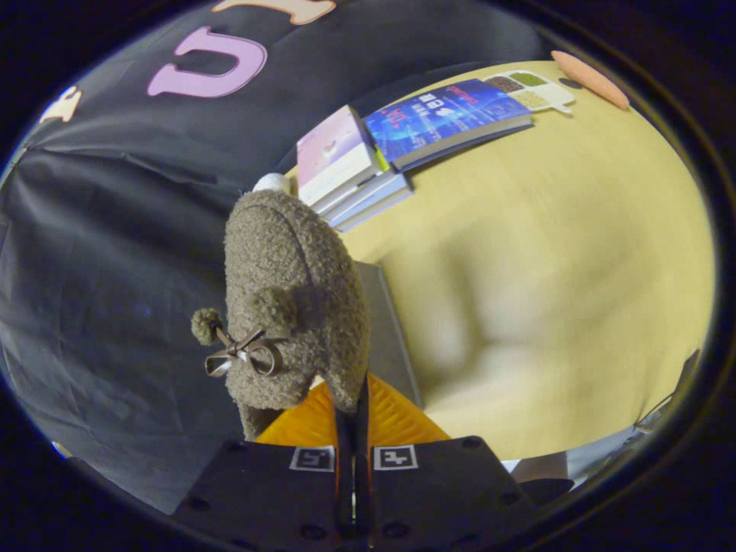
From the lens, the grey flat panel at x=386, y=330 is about 33.4 cm away.
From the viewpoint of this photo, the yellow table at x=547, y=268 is 25.3 cm away.
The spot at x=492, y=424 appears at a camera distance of 24.8 cm.
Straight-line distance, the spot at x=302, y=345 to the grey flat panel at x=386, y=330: 24.5 cm.
